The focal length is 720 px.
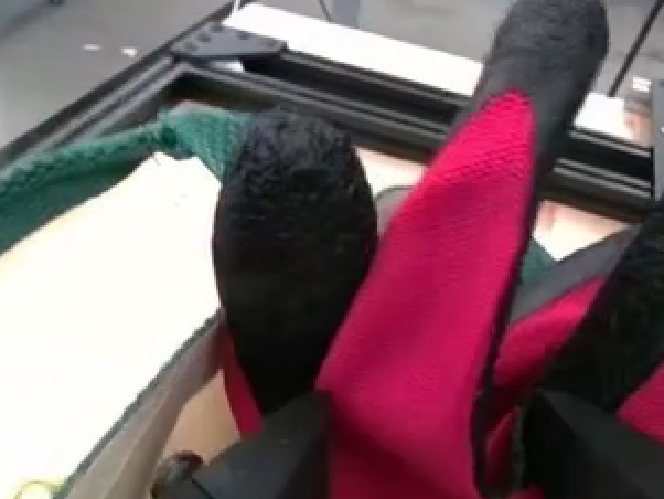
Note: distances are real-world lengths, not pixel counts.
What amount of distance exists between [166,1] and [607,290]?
3051mm

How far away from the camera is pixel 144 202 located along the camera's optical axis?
38.4 centimetres

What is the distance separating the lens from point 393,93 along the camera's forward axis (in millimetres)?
479

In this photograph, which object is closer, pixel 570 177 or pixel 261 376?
pixel 261 376

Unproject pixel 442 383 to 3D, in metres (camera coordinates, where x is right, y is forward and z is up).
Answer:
(0.015, 0.095, -0.018)

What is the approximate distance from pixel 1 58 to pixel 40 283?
7.600 feet

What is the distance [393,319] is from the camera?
0.098 m

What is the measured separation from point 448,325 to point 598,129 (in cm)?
44.8

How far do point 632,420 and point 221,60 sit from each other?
439mm

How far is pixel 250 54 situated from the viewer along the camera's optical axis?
1.625 feet

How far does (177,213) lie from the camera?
379 millimetres

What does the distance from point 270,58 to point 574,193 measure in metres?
0.222

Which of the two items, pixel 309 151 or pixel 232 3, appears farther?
pixel 232 3

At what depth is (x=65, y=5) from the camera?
108.27 inches

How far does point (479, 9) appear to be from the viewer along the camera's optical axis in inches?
119.73

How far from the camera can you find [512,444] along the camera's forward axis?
0.101 meters

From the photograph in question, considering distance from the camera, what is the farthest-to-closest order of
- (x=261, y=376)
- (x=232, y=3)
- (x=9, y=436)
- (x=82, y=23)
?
(x=232, y=3)
(x=82, y=23)
(x=9, y=436)
(x=261, y=376)

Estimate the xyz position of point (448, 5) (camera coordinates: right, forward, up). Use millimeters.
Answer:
(494, 3036, 1010)

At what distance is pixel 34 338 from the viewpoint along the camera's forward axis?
30.0 cm

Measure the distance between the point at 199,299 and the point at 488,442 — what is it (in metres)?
0.244

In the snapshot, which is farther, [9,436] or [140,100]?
[140,100]

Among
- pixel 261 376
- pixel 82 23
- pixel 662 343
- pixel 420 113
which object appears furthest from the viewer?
pixel 82 23

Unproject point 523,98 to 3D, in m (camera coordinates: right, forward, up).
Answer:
(0.026, 0.095, 0.020)
